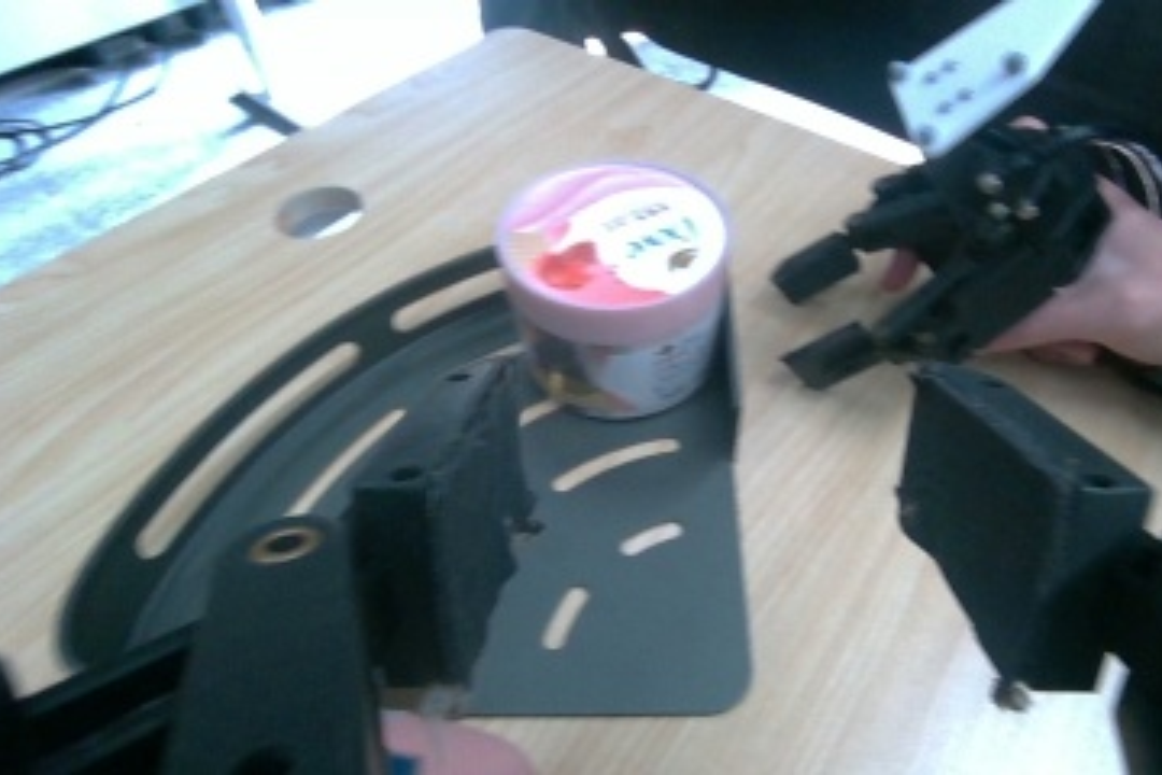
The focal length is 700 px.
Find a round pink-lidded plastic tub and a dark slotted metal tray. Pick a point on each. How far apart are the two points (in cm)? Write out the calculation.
Round pink-lidded plastic tub: pixel (611, 237), depth ≈ 28.4 cm
Dark slotted metal tray: pixel (631, 563), depth ≈ 27.1 cm
Difference across the image ≈ 12.9 cm
Depth difference = 28.4 − 27.1 = 1.3 cm
Straight-line distance = √(difference across the image² + depth difference²) = √(12.9² + 1.3²) = 13.0 cm
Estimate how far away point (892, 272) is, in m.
0.34
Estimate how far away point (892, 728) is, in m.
0.23
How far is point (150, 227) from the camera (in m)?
0.40
